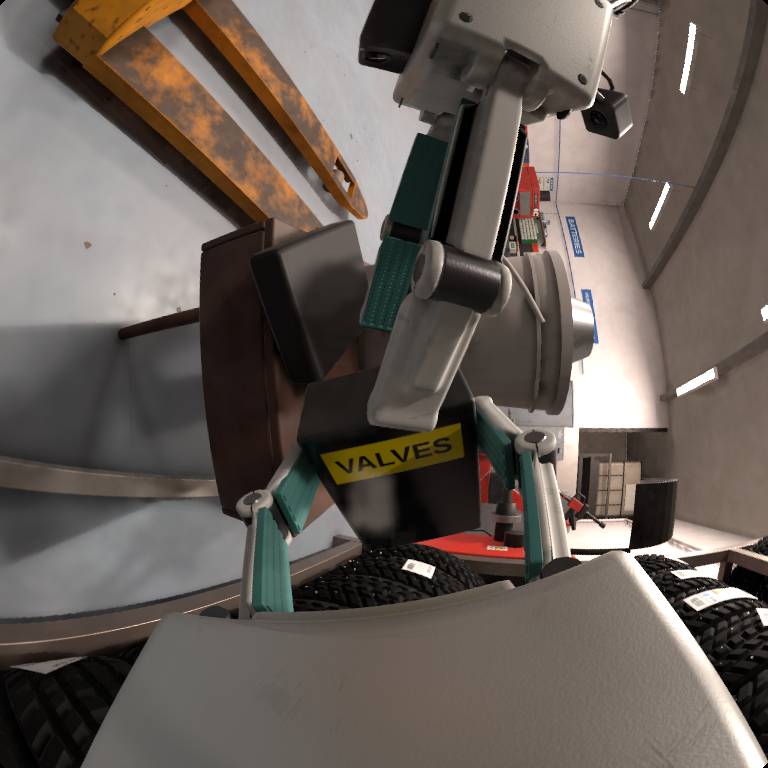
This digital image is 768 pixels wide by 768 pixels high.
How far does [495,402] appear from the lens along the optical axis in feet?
1.219

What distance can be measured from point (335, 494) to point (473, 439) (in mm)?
85

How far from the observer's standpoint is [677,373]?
4.476 metres

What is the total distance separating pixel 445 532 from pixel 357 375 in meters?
0.132

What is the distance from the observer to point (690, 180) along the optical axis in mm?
2887

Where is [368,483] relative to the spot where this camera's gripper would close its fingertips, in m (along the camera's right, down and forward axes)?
(-0.014, 0.021, 0.008)

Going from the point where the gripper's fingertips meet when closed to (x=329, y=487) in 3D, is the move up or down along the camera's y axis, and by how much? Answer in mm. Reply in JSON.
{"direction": "down", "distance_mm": 24}

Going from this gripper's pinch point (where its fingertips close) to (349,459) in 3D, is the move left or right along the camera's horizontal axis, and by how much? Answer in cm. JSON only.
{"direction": "left", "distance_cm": 2.3}

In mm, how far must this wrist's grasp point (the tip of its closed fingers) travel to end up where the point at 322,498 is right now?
201

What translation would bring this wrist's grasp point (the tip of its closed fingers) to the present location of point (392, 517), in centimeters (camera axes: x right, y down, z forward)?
(0.0, 5.2, 3.0)

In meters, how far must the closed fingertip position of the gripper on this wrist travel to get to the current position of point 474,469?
0.049

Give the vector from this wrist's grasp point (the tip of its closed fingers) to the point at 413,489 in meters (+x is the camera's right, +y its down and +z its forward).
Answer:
(0.012, 0.027, 0.014)

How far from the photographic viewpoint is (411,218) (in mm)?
168

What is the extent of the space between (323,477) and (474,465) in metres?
0.084

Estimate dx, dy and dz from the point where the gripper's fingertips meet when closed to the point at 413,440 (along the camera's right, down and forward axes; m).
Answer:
(0.010, -0.007, -0.010)

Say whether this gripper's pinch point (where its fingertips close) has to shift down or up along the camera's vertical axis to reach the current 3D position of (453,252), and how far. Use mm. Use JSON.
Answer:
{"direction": "up", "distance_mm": 70}

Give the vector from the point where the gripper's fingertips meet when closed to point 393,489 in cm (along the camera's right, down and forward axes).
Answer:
(0.0, 2.6, 1.2)

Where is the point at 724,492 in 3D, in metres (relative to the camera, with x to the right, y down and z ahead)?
(4.949, 1.577, 2.649)

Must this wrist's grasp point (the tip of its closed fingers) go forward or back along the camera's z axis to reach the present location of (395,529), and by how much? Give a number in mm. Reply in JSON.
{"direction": "forward", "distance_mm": 40}

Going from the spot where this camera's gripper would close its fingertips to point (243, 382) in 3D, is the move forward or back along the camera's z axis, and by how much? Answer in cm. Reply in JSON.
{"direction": "forward", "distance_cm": 10.9}
